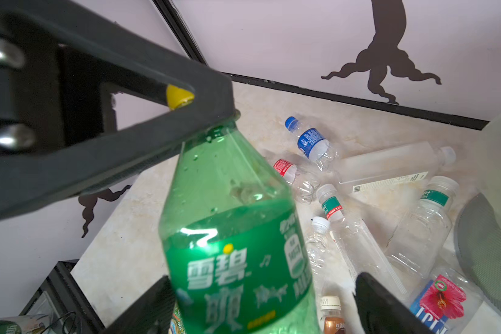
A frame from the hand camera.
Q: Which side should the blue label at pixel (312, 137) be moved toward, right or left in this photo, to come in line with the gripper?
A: left
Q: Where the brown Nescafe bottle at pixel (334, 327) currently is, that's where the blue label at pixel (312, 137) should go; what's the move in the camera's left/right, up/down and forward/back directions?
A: 3 millimeters to the right, 289 millimeters down and 131 millimeters back
